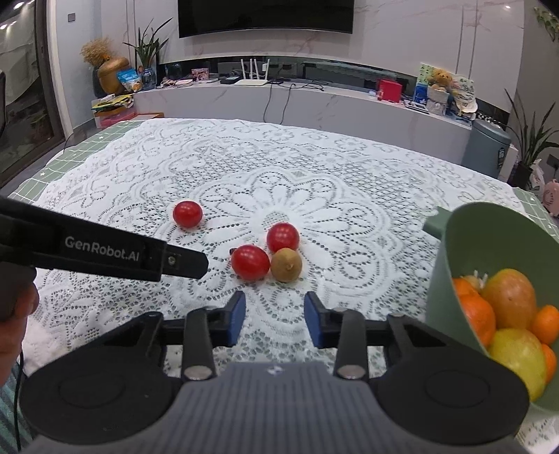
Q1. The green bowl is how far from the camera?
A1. 18.7cm

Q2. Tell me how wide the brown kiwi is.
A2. 2.6cm

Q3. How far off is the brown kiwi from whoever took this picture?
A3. 20.7cm

